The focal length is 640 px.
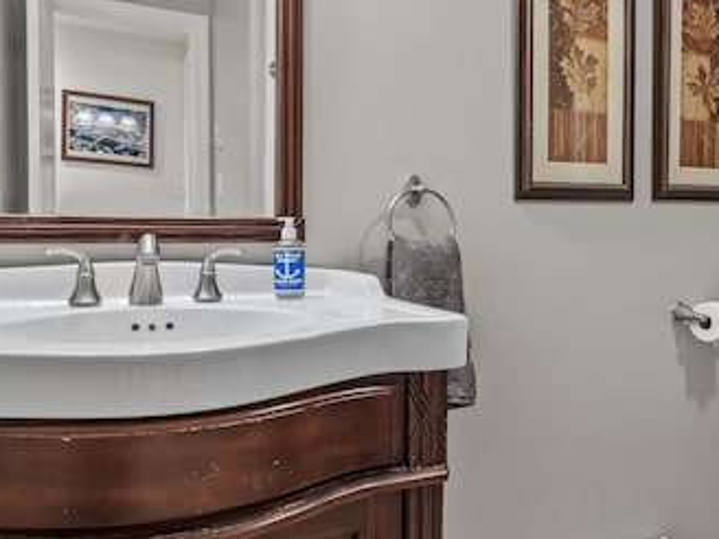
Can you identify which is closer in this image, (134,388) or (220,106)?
(134,388)

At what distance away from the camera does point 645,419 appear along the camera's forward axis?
1.79 meters

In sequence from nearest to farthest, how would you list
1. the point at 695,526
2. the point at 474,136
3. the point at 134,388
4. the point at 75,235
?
the point at 134,388, the point at 75,235, the point at 474,136, the point at 695,526

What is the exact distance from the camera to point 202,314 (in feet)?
3.55

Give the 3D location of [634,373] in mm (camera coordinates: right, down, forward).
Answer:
(740, 277, 1761)

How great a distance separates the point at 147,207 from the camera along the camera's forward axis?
4.02 ft

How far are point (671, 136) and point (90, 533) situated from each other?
1.69m

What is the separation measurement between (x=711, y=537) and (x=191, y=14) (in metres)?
1.97

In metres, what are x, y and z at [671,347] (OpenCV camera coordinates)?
(0.86, 0.21, 1.80)

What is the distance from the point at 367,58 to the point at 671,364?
120 cm

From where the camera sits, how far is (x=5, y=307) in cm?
107

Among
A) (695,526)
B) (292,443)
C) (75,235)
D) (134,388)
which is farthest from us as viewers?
(695,526)

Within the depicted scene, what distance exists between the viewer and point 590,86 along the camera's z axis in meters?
1.62

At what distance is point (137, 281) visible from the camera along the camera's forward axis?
1.12 m

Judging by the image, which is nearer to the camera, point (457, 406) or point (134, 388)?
point (134, 388)

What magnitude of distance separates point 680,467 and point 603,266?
0.64m

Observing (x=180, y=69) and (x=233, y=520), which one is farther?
(x=180, y=69)

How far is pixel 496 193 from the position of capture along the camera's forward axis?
5.04 ft

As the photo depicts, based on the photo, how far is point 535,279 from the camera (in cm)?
160

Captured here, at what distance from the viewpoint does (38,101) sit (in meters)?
1.16

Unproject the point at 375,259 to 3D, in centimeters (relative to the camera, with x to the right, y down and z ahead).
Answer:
(4, -2, 143)

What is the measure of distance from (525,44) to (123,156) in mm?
964

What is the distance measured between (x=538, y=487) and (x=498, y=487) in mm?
122
